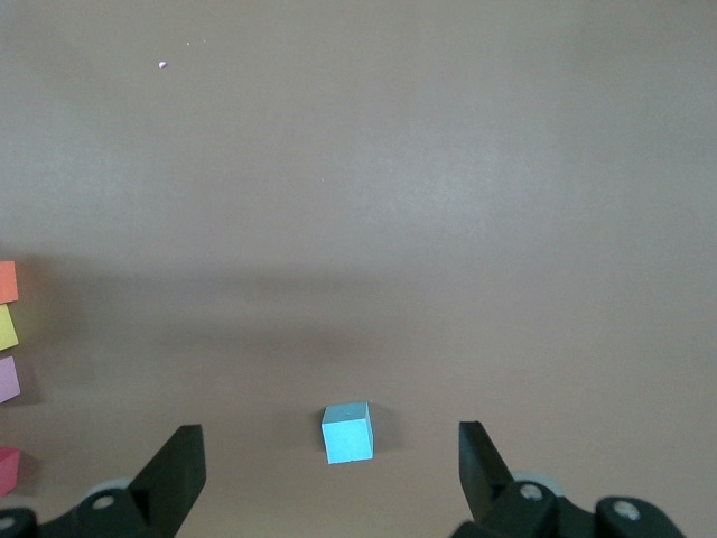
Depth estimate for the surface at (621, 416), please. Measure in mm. around 621 millimetres
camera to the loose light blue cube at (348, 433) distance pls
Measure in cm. around 58.2 centimetres
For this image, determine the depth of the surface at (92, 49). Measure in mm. around 594 millimetres
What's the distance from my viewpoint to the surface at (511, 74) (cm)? around 57.4 centimetres
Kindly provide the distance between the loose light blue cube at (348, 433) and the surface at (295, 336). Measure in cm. around 15.3 centimetres
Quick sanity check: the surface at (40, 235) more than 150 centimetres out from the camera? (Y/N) N
